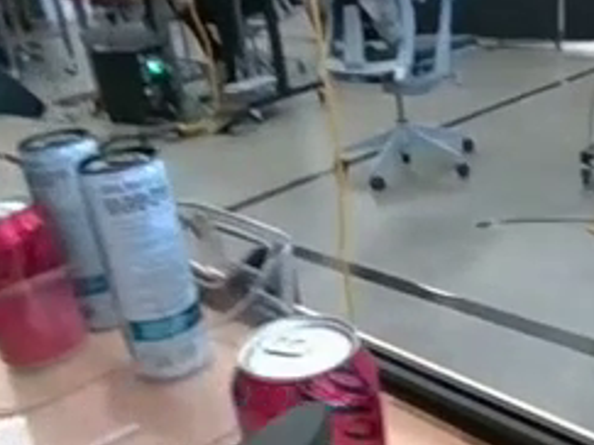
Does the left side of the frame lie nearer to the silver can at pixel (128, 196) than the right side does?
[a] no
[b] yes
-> [b]
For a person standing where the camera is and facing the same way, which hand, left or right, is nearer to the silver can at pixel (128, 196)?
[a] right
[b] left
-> [b]
